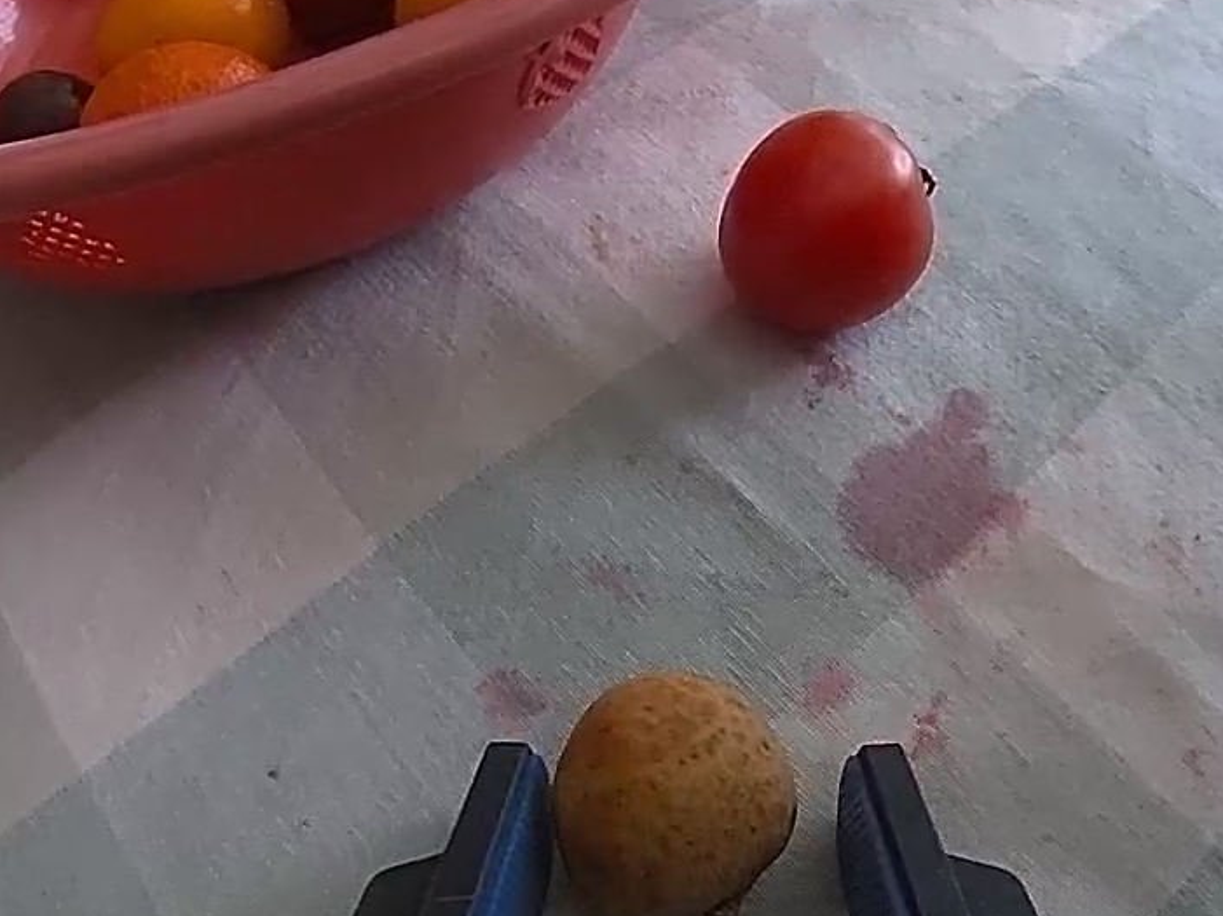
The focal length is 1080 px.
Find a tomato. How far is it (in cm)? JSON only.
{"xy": [826, 224], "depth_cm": 14.6}
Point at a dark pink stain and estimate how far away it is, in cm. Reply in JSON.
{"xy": [930, 489], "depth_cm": 15.1}
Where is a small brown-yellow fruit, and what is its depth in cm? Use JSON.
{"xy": [674, 820], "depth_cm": 10.4}
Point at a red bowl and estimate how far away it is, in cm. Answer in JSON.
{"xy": [168, 210], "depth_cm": 12.6}
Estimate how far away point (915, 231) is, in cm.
15.1
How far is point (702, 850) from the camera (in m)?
0.104
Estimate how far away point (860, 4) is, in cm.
21.1
